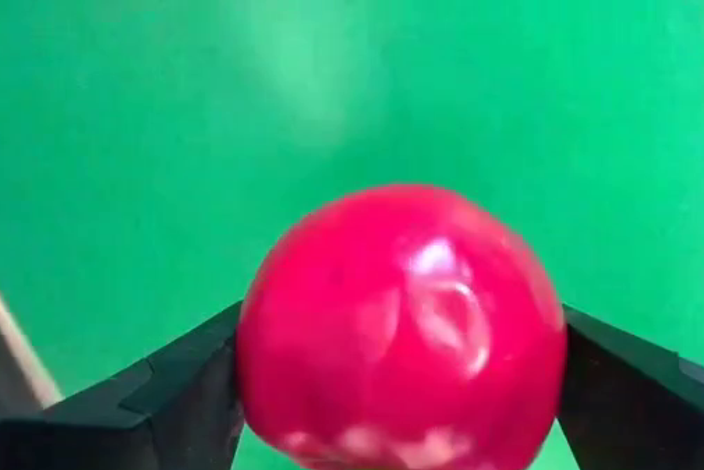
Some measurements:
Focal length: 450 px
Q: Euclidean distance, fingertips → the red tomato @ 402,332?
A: 0.03 meters
